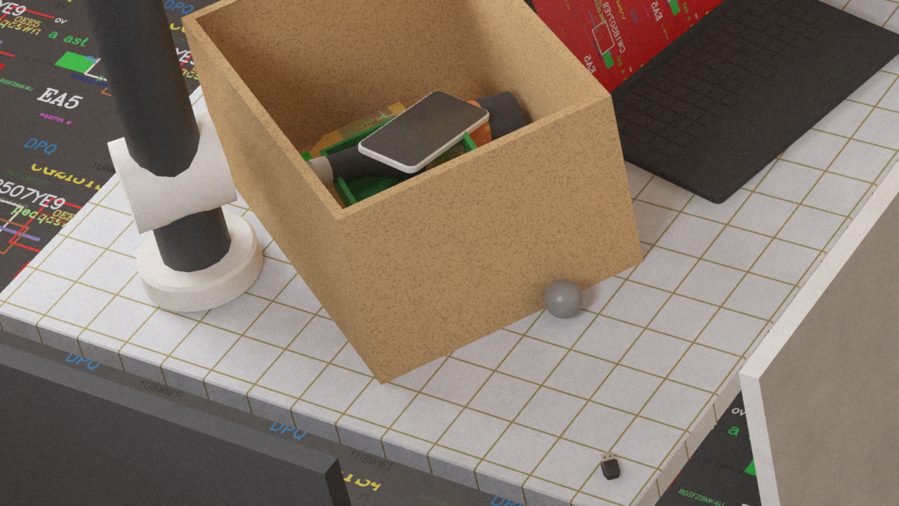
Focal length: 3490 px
- At what distance from the camera does the laptop at (718, 77) appear (m)? Roughly is fine. Number only.
= 3.7
- What depth does the camera see the plug at (609, 466) at (m)? Roughly is fine. Number only.
= 3.3
- Let me check the distance from the ball at (563, 299) to pixel (244, 78). Give it in m. Roughly is fine. Number only.
= 0.5
